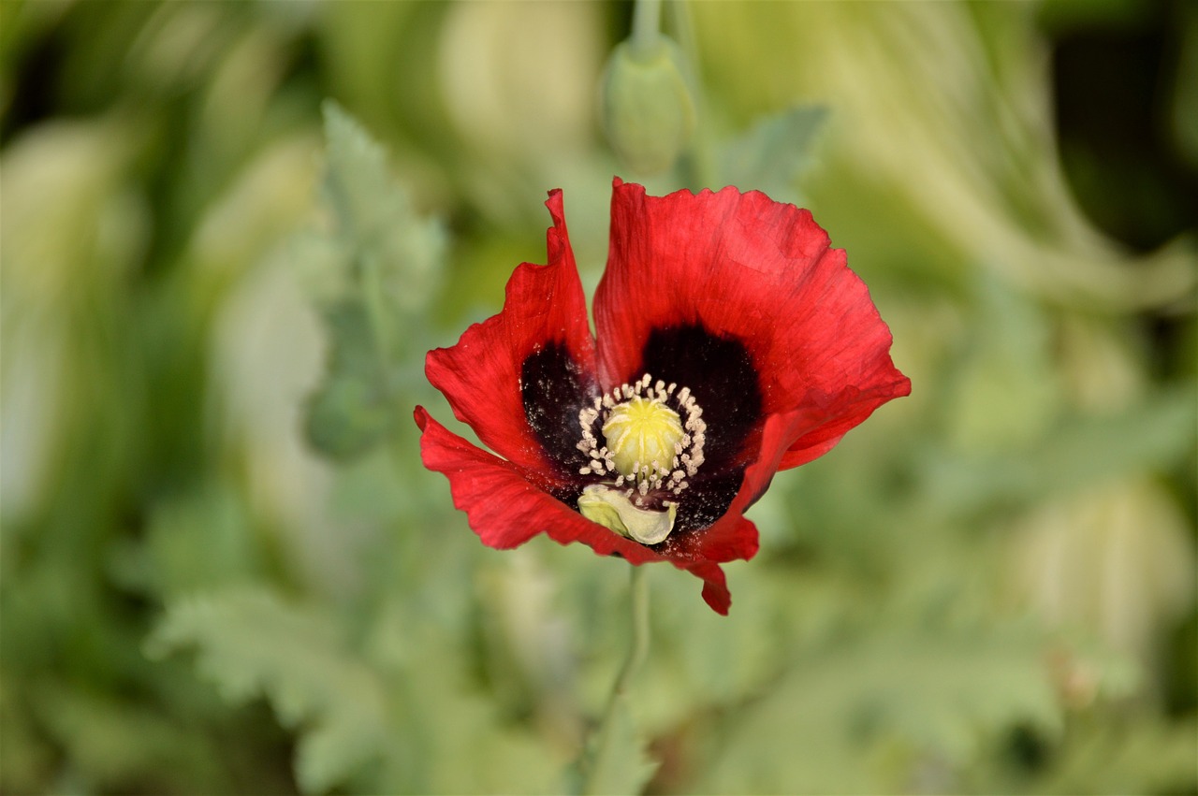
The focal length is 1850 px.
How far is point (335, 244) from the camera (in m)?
0.414
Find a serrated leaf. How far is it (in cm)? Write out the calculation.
Location: (368, 292)
Opposite edges: (360, 454), (364, 131)
Apparent size = √((364 − 360)² + (454 − 131)²) = 323 px
Actual size ≈ 7.3 cm
Distance = focal length × actual size ÷ apparent size = 1850 × 7.3 ÷ 323 = 41.8 cm
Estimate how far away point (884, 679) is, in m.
0.506
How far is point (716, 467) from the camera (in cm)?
35.6
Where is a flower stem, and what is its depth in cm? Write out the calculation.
Location: (620, 679)
Opposite edges: (590, 791), (642, 569)
Apparent size = √((642 − 590)² + (791 − 569)²) = 228 px
Actual size ≈ 4.0 cm
Distance = focal length × actual size ÷ apparent size = 1850 × 4.0 ÷ 228 = 32.5 cm
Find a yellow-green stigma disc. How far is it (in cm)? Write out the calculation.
Location: (642, 437)
Opposite edges: (629, 478), (653, 400)
Apparent size = √((653 − 629)² + (478 − 400)²) = 82 px
Actual size ≈ 1.5 cm
Distance = focal length × actual size ÷ apparent size = 1850 × 1.5 ÷ 82 = 33.8 cm
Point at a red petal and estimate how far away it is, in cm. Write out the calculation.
Location: (534, 509)
Opposite edges: (422, 454), (731, 600)
Apparent size = √((731 − 422)² + (600 − 454)²) = 342 px
Actual size ≈ 5.4 cm
Distance = focal length × actual size ÷ apparent size = 1850 × 5.4 ÷ 342 = 29.2 cm
